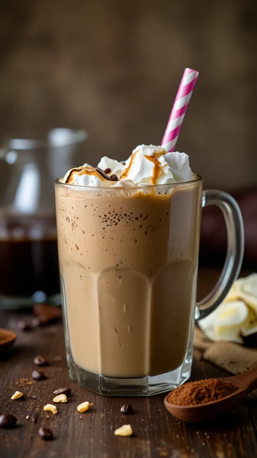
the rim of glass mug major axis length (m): 0.080
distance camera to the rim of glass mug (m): 0.453
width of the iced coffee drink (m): 0.077
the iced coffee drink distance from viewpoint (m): 0.464
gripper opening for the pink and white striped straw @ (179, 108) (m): 0.008
